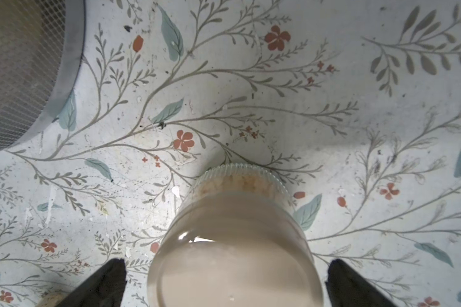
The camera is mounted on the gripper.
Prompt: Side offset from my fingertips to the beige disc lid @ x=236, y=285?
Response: 0.1 inches to the right

